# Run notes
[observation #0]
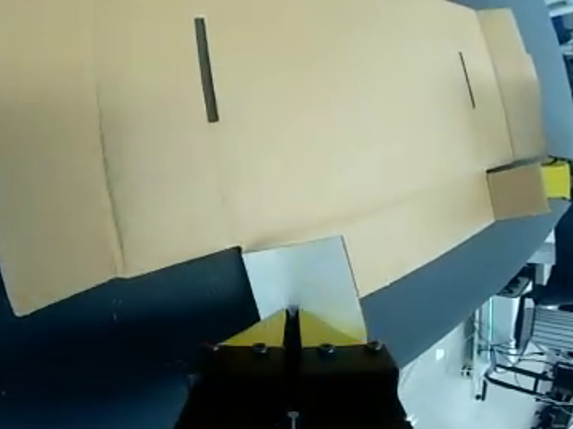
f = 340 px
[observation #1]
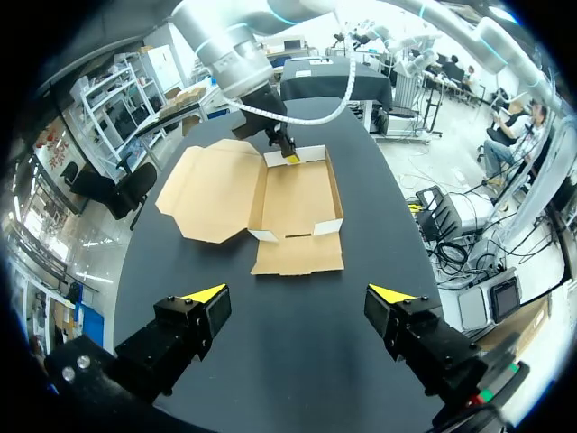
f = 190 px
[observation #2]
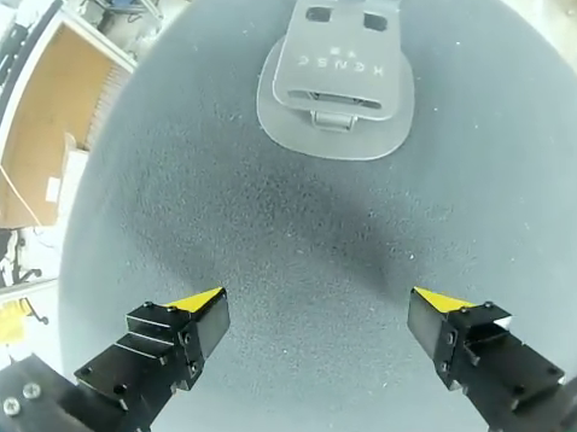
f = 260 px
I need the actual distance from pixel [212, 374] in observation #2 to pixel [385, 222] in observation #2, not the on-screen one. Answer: 5.5 in
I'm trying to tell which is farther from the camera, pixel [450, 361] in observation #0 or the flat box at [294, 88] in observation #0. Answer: pixel [450, 361] in observation #0
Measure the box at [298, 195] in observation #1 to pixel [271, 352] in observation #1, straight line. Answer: 11.4 in
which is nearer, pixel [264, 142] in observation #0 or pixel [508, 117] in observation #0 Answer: pixel [264, 142] in observation #0
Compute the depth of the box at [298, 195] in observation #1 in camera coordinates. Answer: 14.9 in
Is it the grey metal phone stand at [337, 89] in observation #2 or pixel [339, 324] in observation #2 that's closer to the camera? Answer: the grey metal phone stand at [337, 89] in observation #2
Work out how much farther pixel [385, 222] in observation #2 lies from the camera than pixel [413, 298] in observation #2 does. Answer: 1.0 in
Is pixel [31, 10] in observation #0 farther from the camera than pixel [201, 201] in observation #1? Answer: no
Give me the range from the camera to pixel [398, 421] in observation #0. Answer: 2.5 in
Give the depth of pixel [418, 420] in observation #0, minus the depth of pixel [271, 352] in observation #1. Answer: 47.4 in
